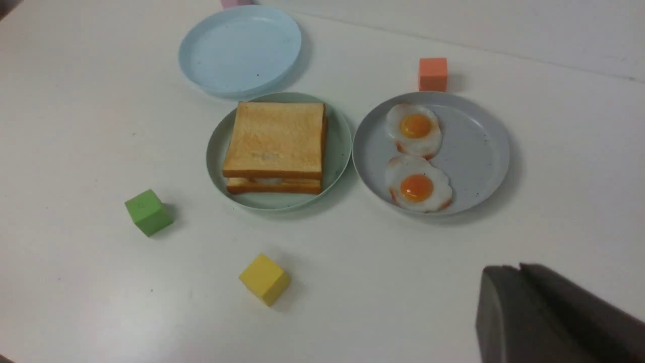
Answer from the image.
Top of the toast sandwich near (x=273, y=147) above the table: 50 millimeters
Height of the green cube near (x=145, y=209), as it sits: 36 millimeters
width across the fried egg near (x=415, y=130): 71 millimeters
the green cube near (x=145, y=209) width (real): 37 millimeters
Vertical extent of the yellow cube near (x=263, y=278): 36 millimeters
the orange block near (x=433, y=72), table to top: 36 millimeters
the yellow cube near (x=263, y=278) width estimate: 45 millimeters
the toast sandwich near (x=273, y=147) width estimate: 115 millimeters
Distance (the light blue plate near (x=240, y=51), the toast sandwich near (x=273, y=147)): 235 millimeters
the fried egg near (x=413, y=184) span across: 74 millimeters
